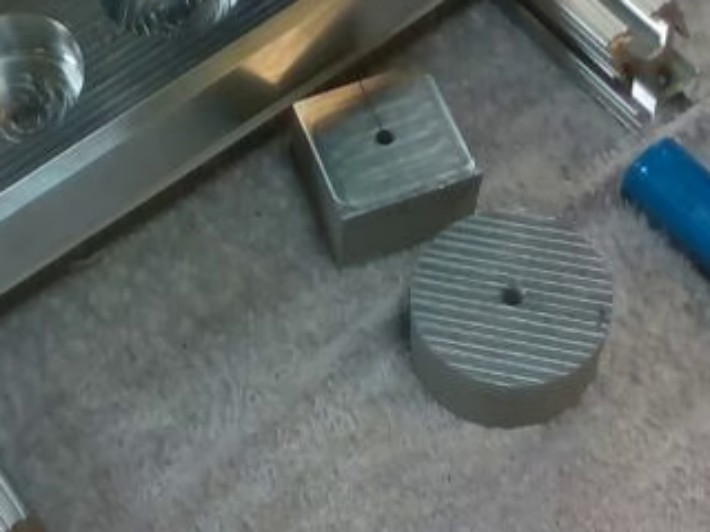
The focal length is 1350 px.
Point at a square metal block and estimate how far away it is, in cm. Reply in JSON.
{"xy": [389, 167], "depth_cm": 35.5}
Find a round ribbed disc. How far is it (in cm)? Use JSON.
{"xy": [513, 289], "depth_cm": 33.7}
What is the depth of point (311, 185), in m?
0.38
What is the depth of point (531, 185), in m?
0.38
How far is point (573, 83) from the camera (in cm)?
39.4
